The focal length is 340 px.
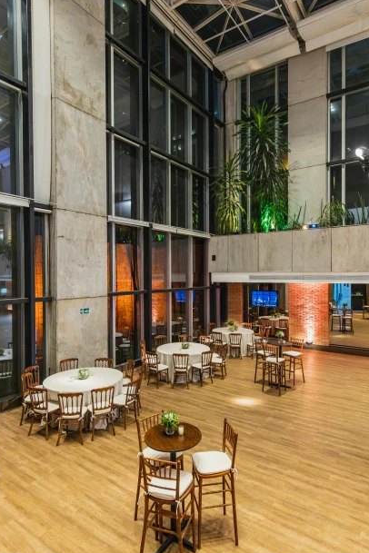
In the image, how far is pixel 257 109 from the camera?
40.0 feet

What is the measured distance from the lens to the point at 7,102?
6.66m

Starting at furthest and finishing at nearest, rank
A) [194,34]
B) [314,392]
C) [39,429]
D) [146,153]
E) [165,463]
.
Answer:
[194,34] > [146,153] > [314,392] > [39,429] > [165,463]

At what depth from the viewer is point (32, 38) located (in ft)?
21.7

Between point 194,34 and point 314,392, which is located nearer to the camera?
point 314,392

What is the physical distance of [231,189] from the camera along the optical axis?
11276 millimetres

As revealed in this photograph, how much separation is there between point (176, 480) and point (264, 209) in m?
9.32

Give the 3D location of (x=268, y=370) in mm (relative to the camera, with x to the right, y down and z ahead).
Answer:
(1964, 2178, 7874)

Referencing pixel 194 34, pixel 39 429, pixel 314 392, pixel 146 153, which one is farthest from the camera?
pixel 194 34

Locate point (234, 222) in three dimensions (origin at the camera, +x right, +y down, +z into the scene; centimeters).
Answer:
(170, -179, 1139)

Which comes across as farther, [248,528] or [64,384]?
[64,384]

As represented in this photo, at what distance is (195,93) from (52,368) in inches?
395

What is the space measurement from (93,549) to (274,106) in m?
12.7

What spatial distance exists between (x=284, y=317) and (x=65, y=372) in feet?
25.1

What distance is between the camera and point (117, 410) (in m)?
6.04

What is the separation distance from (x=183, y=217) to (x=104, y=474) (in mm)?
8252

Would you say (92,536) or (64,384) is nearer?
(92,536)

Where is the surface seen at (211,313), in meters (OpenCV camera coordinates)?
(1.00, 1.37, 12.58)

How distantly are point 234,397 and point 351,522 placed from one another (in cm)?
371

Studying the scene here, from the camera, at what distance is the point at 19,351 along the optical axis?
6.78 metres

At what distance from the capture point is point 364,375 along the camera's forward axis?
8.30m

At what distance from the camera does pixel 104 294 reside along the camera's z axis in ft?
25.8

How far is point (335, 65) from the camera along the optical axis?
10892 millimetres
